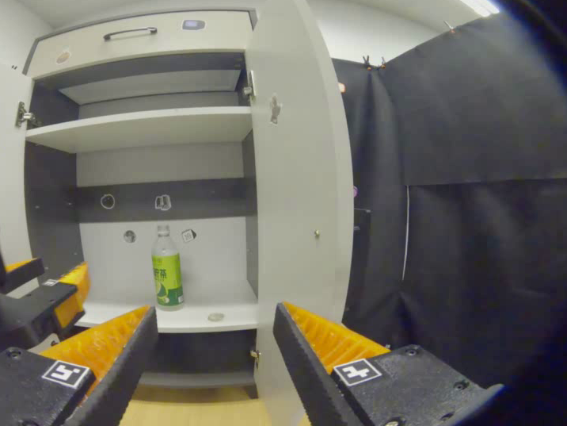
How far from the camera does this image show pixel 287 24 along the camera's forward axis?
0.22 m

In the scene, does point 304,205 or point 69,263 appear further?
point 69,263

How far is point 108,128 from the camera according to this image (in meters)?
0.39

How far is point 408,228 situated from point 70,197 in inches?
52.40

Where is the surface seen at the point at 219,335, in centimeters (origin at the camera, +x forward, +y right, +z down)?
(62.4, -15.6, 39.5)

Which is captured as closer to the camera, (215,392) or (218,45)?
(218,45)

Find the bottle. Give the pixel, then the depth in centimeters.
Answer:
(168,271), 48.9 centimeters

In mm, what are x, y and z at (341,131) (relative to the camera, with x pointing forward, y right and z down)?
(197, 52, -74)

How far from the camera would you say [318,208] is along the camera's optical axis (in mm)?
239

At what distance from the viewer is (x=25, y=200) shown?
303 mm

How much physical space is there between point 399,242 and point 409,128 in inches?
23.26

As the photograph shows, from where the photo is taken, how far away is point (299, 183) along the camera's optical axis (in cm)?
27.7

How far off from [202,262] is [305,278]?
48.1 cm

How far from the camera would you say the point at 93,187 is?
559mm

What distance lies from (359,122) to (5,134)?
1240mm

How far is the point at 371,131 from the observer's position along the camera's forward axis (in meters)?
1.07

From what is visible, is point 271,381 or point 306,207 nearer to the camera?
point 306,207

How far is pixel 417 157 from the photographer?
101.0 cm
